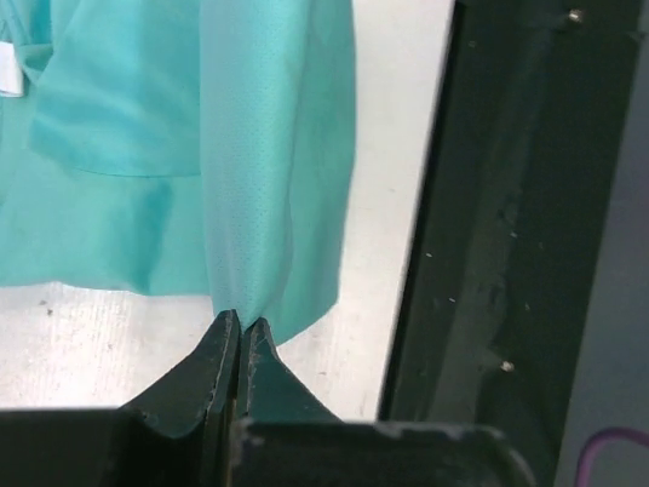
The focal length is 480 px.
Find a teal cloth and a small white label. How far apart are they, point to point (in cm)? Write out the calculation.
Teal cloth: at (171, 158), depth: about 28.5 cm
Small white label: at (7, 72), depth: about 26.8 cm
Gap in the image plane: about 10.1 cm
Depth gap = 28.5 - 26.8 = 1.7 cm
Total distance = sqrt(gap in the image plane^2 + depth gap^2) = sqrt(10.1^2 + 1.7^2) = 10.2 cm
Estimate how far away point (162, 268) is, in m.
0.288
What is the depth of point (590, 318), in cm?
33.9
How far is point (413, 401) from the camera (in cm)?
31.7
